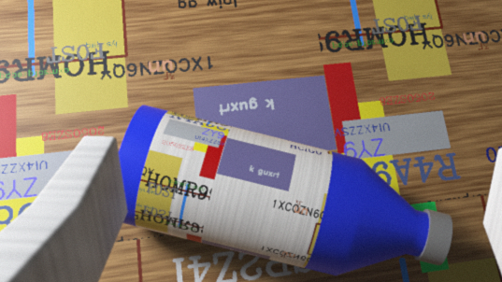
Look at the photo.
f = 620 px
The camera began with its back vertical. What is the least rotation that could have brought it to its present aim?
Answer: 75°
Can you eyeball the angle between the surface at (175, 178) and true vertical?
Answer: 75°
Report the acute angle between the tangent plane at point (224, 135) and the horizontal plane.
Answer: 42°
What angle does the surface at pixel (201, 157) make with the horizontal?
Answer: 10°
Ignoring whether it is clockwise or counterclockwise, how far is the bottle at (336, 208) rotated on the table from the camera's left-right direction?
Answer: 14°
